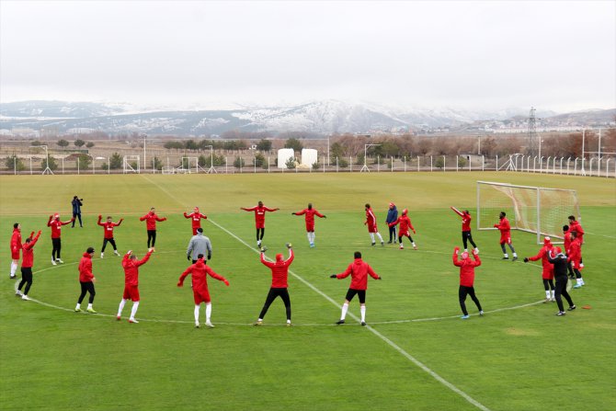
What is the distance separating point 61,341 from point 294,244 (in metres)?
19.7

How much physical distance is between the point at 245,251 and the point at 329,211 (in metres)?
21.5

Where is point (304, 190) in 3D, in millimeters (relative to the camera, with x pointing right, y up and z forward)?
(-337, 1539, 78625)

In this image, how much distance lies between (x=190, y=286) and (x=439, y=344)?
1066 cm

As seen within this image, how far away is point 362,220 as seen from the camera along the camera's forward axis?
49812mm

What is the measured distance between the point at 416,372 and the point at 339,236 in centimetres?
2450

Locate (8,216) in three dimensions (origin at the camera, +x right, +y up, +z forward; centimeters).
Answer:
(-2098, -77, 5269)

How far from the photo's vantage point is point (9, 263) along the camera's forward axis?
31875mm

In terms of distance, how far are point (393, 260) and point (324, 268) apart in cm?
353

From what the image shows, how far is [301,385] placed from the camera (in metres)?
15.7

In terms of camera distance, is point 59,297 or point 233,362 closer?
point 233,362

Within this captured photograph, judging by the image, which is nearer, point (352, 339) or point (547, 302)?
point (352, 339)

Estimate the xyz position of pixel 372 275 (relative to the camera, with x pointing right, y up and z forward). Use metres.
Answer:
(1.77, -1.91, 20.56)

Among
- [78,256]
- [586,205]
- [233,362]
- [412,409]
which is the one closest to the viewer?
[412,409]

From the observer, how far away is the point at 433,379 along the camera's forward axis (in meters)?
16.1

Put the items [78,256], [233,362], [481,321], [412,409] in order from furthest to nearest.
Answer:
1. [78,256]
2. [481,321]
3. [233,362]
4. [412,409]

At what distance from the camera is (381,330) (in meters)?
20.2

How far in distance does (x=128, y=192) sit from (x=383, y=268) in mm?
50633

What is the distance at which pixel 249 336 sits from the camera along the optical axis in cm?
1956

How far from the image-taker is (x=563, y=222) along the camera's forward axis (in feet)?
142

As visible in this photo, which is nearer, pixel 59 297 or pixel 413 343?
pixel 413 343

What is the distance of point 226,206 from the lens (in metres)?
61.1

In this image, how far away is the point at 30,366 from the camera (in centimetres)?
1703
